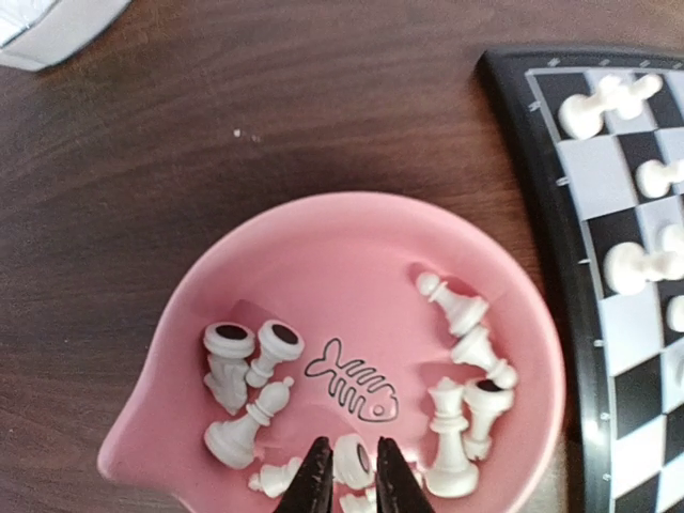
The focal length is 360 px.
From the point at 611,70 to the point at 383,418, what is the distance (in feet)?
0.607

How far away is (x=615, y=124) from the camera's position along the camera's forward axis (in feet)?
0.391

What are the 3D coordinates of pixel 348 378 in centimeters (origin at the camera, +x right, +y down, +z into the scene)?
(-0.1, 4.0, 12.4)

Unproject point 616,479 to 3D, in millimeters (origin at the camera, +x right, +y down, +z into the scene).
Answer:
(118, 95, 111)

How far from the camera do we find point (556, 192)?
0.119 m

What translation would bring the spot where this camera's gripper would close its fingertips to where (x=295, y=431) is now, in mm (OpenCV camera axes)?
(-22, 7, 29)

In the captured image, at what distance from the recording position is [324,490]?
0.072 m

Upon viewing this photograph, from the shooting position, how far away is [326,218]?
103mm

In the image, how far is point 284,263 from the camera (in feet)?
0.396

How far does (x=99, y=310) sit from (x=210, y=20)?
15.2 centimetres

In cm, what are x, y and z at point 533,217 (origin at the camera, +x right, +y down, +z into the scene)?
(7.2, -2.0, 12.9)

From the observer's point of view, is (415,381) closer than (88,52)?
Yes

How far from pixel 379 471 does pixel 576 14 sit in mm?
234

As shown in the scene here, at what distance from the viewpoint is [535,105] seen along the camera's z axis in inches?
4.74

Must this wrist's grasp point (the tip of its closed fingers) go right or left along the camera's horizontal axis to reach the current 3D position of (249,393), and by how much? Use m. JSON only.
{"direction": "left", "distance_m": 0.038}

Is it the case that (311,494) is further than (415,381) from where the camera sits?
No

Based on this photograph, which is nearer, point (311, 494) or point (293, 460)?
point (311, 494)

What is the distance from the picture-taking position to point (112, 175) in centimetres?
14.0

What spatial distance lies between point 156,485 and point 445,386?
0.099 metres

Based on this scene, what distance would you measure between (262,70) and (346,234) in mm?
91

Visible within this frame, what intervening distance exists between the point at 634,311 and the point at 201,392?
171mm

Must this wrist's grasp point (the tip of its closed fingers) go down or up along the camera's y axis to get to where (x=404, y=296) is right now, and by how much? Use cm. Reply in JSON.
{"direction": "up", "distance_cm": 4.3}

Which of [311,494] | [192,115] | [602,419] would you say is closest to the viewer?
[311,494]

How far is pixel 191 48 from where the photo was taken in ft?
0.469

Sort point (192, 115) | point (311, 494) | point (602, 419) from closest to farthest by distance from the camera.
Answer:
point (311, 494)
point (602, 419)
point (192, 115)

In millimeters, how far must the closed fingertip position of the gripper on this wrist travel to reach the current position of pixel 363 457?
29

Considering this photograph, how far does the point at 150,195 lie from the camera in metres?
0.139
